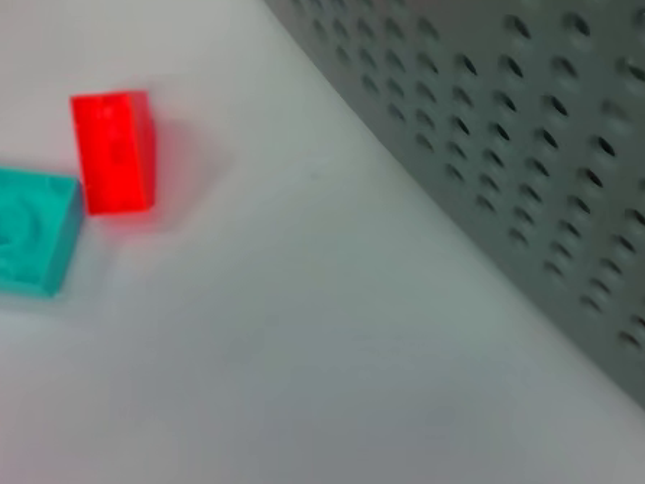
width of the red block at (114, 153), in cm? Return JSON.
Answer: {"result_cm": 2.1}
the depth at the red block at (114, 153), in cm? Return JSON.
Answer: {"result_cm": 22.7}
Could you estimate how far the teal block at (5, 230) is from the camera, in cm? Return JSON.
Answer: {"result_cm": 22.6}
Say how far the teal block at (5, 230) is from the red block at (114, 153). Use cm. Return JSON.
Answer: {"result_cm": 3.4}
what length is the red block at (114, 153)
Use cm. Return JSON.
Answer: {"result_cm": 3.2}
